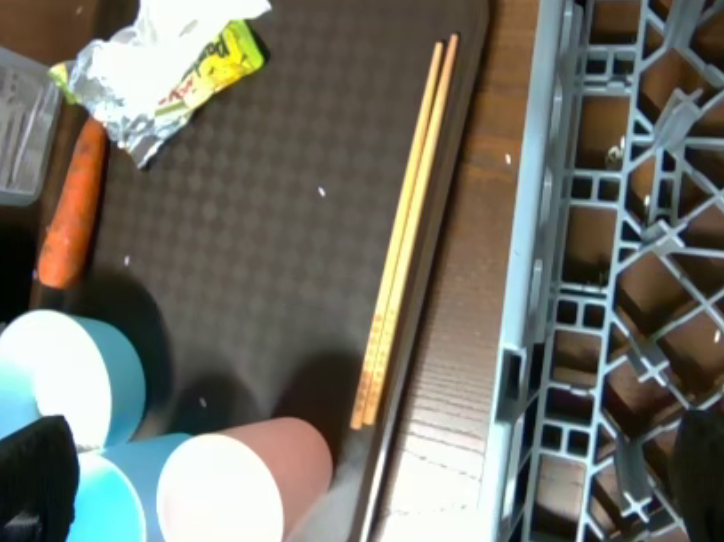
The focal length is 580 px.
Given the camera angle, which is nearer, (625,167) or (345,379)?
(625,167)

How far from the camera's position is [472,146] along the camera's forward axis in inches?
13.35

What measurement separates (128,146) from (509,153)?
0.899ft

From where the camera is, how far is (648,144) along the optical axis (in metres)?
0.290

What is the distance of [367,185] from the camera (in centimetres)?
36.1

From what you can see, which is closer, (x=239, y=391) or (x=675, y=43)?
(x=675, y=43)

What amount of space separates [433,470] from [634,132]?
0.729ft

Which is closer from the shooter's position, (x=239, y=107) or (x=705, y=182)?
(x=705, y=182)

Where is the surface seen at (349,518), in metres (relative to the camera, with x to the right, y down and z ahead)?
(-0.007, 0.154, 0.364)

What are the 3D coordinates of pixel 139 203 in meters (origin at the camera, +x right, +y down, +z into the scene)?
(-0.164, -0.050, 0.430)

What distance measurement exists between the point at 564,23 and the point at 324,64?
175 millimetres

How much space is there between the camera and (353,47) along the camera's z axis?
1.200 ft

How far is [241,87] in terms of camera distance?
0.398 m

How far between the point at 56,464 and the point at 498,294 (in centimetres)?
27.4

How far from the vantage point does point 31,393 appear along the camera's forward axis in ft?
1.458

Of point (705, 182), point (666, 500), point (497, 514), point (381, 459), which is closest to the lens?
point (666, 500)

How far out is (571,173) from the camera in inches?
11.80

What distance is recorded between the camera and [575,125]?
0.297 m

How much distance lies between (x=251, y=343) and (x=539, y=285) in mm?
211

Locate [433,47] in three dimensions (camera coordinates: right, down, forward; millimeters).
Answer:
(43, -137, 345)

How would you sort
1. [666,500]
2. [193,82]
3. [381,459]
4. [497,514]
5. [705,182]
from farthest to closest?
[193,82] > [381,459] > [705,182] > [497,514] > [666,500]

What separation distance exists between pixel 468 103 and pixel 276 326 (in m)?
0.187

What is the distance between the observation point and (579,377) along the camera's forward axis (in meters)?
0.307
